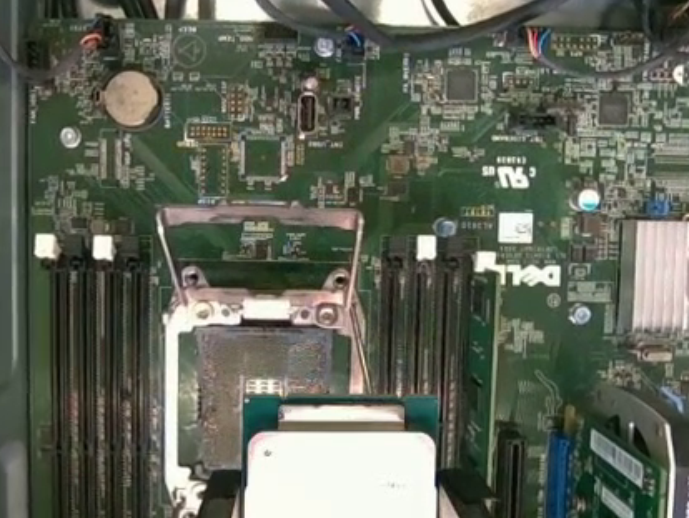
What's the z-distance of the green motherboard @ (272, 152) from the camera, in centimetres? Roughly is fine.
25cm.
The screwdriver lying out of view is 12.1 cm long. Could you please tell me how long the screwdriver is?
12.1 cm.
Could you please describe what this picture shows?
A gripper holds a processor with a metal lid above an open CPU socket on a green Dell motherboard.
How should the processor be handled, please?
Gently, by its edges.
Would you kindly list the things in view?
There is a green circuit board, an open CPU socket, a processor, memory slots, a coin battery, a heatsink and some cables.
